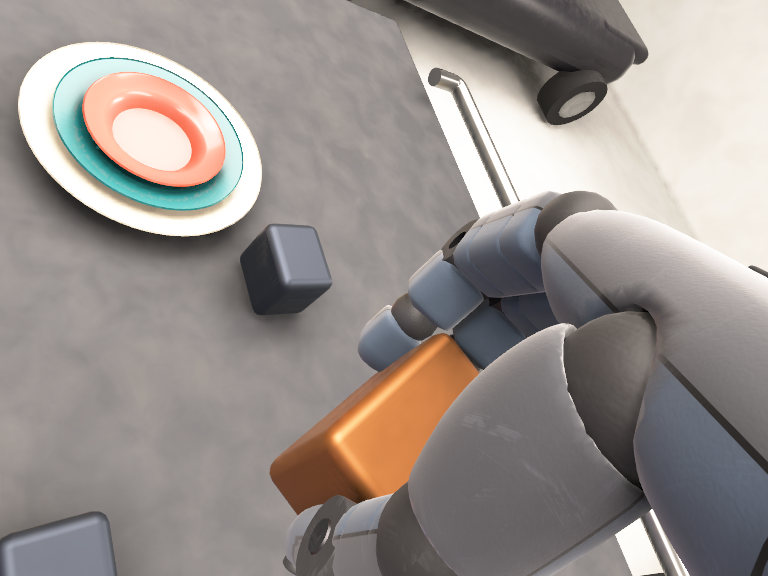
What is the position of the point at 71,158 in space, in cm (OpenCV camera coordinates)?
(-22.8, -9.5, 40.1)

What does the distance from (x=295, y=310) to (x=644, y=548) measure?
2423 millimetres

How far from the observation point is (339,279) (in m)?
0.534

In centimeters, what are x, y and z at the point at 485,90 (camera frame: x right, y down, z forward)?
(62.9, -122.4, 340.3)

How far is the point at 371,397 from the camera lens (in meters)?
0.127

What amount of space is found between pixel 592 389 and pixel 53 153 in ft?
1.415

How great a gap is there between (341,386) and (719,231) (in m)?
4.940

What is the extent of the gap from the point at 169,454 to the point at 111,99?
0.913ft

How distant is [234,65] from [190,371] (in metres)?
0.347

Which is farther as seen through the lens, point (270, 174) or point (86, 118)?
point (270, 174)

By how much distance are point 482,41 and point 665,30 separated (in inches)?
84.47

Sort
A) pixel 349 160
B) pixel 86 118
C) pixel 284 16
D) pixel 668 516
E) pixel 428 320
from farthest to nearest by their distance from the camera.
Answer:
pixel 284 16, pixel 349 160, pixel 86 118, pixel 428 320, pixel 668 516

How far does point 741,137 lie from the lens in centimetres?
438.3

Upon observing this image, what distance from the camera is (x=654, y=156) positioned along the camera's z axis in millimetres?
4879

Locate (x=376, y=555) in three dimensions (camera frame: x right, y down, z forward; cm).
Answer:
(-0.1, 4.4, 9.0)

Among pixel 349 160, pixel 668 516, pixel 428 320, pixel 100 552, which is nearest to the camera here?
pixel 668 516

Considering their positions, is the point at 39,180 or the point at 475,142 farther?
the point at 475,142

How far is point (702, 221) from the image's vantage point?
4606mm

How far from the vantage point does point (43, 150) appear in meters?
0.388

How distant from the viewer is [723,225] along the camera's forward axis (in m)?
4.492

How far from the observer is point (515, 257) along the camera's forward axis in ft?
0.404

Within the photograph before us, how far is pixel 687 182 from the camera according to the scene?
4.684 metres

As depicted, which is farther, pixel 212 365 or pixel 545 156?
pixel 545 156
